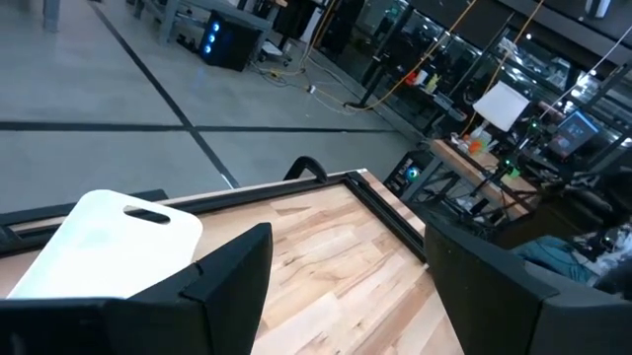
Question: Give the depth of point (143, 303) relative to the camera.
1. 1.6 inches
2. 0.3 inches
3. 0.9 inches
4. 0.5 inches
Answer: 1

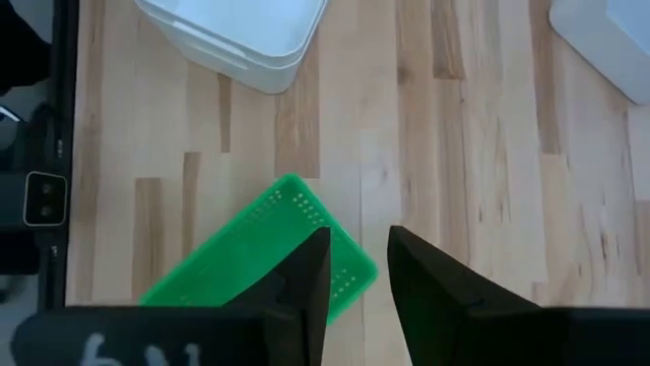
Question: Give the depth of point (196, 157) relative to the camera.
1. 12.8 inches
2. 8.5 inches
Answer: 1

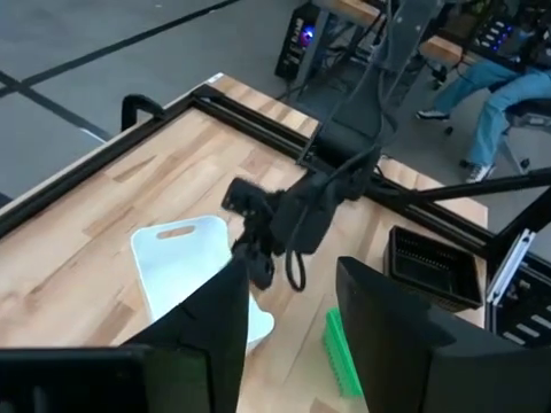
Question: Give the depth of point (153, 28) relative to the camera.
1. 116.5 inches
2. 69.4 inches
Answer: 1

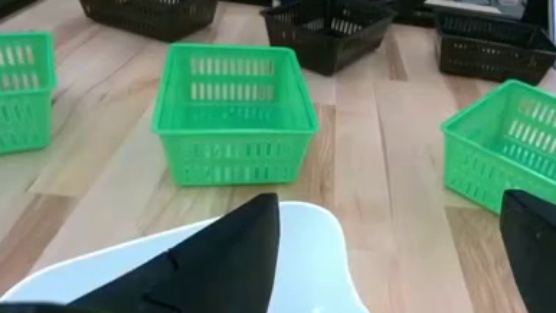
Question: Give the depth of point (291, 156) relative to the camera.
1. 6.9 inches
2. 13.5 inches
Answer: 2

